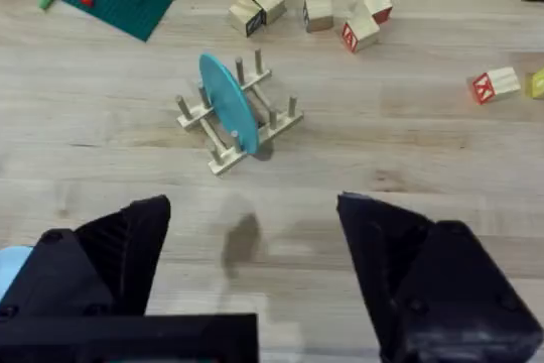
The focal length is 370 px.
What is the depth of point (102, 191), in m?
0.44
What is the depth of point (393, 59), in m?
0.46
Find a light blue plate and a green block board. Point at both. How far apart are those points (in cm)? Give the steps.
Light blue plate: pixel (228, 99), depth ~ 37.5 cm
Green block board: pixel (133, 15), depth ~ 48.7 cm
Offset across the image ~ 18.9 cm
Depth offset = 48.7 - 37.5 = 11.2 cm
Straight-line distance = sqrt(offset across the image**2 + depth offset**2) = sqrt(18.9**2 + 11.2**2) = 22.0 cm
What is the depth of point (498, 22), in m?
0.47
